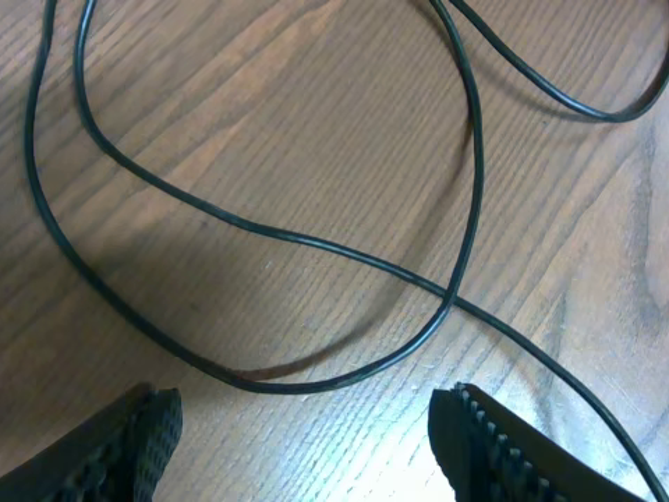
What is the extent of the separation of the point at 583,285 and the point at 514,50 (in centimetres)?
13.6

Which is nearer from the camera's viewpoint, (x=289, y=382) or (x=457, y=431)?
(x=457, y=431)

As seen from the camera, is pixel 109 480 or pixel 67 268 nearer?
pixel 109 480

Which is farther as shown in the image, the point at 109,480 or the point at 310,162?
the point at 310,162

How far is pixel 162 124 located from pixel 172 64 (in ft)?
0.113

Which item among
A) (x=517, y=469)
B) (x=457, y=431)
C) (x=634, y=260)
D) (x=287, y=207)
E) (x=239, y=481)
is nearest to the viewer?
(x=517, y=469)

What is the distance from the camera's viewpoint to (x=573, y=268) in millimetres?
237

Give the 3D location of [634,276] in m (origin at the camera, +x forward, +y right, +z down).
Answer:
(0.241, 0.154, 0.013)

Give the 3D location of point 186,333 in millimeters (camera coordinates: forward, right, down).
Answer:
(201, -67, 37)

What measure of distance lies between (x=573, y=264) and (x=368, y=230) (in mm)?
107

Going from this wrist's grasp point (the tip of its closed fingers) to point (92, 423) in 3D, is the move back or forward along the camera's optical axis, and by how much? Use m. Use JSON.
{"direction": "back", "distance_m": 0.024}

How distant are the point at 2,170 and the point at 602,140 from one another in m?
0.311

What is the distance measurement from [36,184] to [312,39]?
0.518 feet

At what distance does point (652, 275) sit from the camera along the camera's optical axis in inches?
9.55

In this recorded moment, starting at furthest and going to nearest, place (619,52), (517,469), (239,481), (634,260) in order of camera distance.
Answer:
(619,52) > (634,260) > (239,481) > (517,469)

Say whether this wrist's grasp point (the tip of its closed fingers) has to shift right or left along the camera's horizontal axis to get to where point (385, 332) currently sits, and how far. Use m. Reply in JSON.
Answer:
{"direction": "right", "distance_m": 0.030}

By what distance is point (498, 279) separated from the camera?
22.9cm

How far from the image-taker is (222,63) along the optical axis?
0.234 metres

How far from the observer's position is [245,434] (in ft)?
0.641

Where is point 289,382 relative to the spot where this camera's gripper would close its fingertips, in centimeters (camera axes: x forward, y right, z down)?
(10.8, -1.4, 2.6)

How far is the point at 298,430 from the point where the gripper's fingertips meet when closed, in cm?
11.4

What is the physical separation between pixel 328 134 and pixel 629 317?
17.8cm

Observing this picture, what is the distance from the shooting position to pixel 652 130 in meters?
0.263

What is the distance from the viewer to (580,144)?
0.254 metres

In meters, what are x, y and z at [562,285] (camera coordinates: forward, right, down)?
(0.234, 0.114, 0.017)

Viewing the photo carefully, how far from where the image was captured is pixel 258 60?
237mm

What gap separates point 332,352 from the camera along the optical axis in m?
0.209
